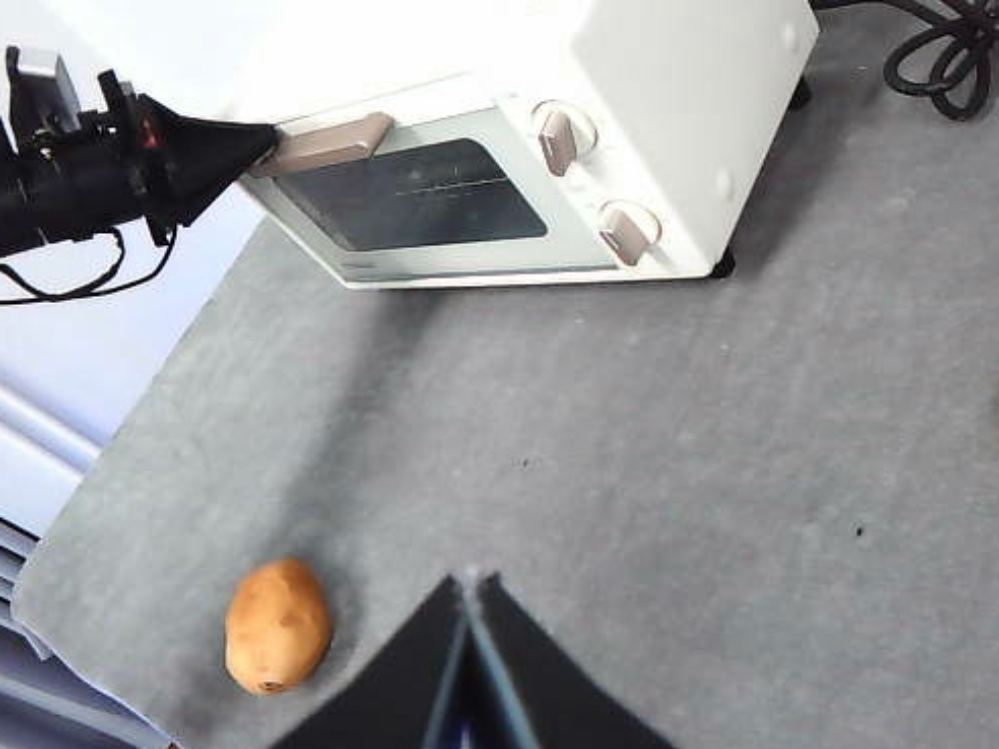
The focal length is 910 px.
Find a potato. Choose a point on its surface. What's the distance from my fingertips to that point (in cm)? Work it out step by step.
Where the fingertips would meet: at (476, 595), depth ≈ 13.4 cm
Potato: at (279, 616), depth ≈ 56.5 cm
Ahead = object depth - fingertip depth = 56.5 - 13.4 = 43.1 cm
Right of the fingertips ≈ -12.2 cm
Down from the fingertips ≈ 9.6 cm
Distance = √(ahead² + right² + down²) = √(43.1² + (-12.2)² + 9.6²) = 45.8 cm
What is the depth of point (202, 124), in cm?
57.0
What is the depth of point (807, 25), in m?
0.58
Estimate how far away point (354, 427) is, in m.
0.72
